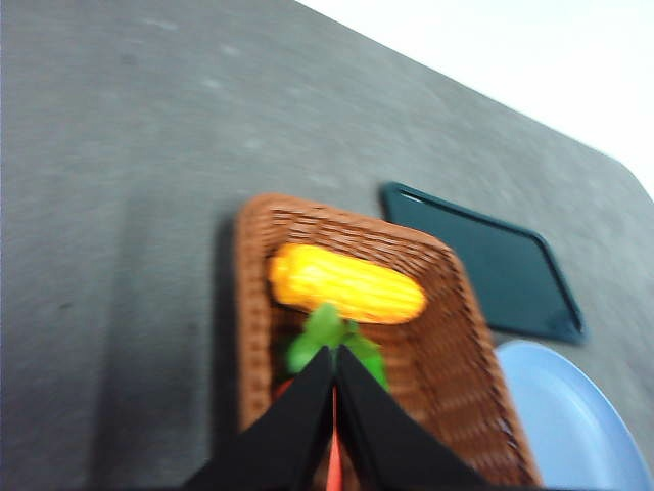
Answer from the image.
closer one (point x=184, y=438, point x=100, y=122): point x=184, y=438
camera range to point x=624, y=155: 42.6 inches
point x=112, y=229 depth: 12.4 inches
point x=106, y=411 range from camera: 9.9 inches
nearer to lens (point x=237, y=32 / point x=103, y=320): point x=103, y=320
